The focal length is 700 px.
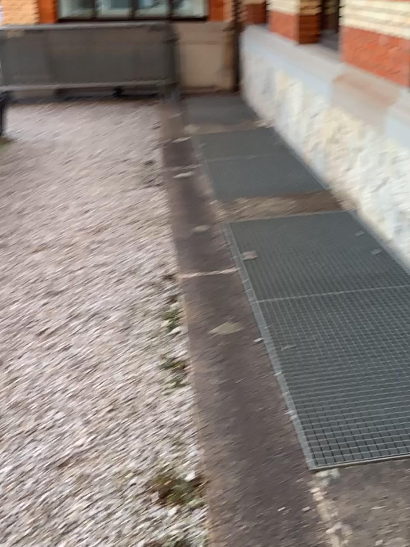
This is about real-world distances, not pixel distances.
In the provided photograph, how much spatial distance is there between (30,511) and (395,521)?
1156mm

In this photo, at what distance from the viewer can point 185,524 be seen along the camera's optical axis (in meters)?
2.27

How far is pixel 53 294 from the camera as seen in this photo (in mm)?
3882

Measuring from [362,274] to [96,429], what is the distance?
1783 mm

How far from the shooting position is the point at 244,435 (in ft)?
8.66

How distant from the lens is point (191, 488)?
241cm

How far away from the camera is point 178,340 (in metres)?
3.35

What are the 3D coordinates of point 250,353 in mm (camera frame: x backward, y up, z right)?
(-3167, -357, 207)

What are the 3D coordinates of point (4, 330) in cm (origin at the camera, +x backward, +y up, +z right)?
(-350, -27, -98)

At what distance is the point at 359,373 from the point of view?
2950mm

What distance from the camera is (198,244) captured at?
14.5 ft

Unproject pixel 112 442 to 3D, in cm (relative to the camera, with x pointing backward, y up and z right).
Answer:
(-267, -62, -34)

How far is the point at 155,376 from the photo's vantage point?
10.1 feet

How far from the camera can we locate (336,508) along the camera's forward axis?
224 cm
